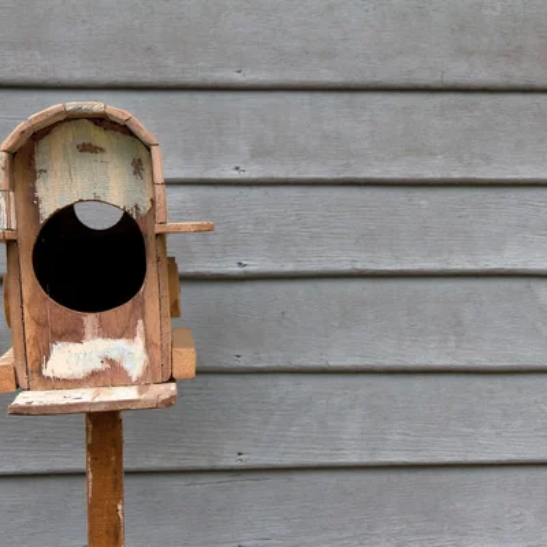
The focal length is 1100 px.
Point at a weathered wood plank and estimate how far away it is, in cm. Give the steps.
Pixel: (95, 399)
Edge pixels: (7, 408), (177, 394)
Span in pixels = sqrt((177 - 7)**2 + (408 - 394)**2) = 171 px
Real span ~ 18.5 cm
Distance from the camera = focal length * real span / span in pixels = 1100 * 18.5 / 171 = 119.0 cm
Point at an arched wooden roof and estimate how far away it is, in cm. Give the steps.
Pixel: (75, 114)
Edge pixels: (2, 141), (148, 130)
Span in pixels = sqrt((148 - 2)**2 + (141 - 130)**2) = 146 px
Real span ~ 16.1 cm
Distance from the camera = focal length * real span / span in pixels = 1100 * 16.1 / 146 = 121.3 cm
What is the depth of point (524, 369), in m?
1.597
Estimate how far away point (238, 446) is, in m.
1.585
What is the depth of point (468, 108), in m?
1.578
